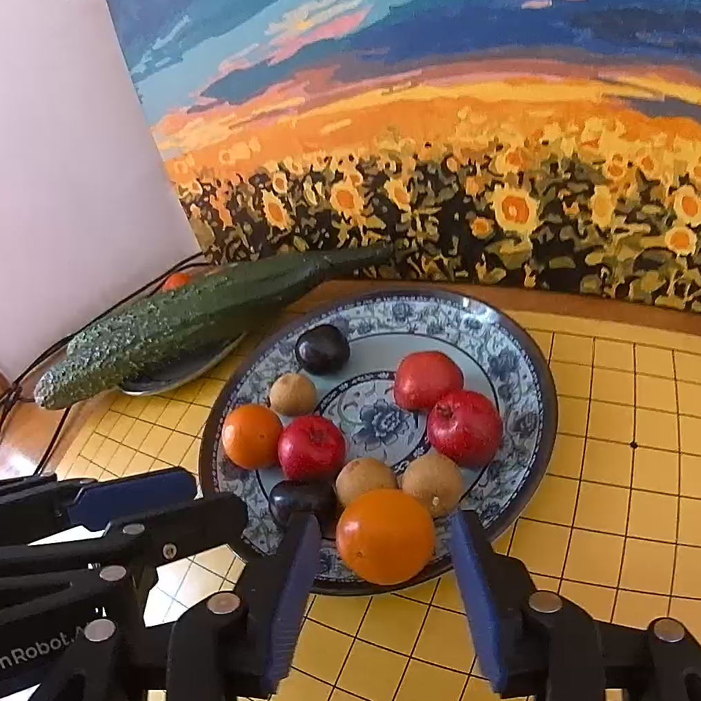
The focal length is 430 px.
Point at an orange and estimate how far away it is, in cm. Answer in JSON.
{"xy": [384, 533], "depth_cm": 13.6}
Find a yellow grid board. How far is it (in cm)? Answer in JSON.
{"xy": [660, 505], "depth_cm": 14.9}
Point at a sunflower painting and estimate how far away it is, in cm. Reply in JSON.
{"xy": [637, 125], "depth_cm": 14.9}
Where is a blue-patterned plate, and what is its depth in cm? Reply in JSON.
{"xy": [499, 359], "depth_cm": 20.6}
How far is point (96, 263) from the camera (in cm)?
35.7
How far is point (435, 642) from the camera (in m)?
0.142
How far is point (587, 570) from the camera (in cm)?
14.4
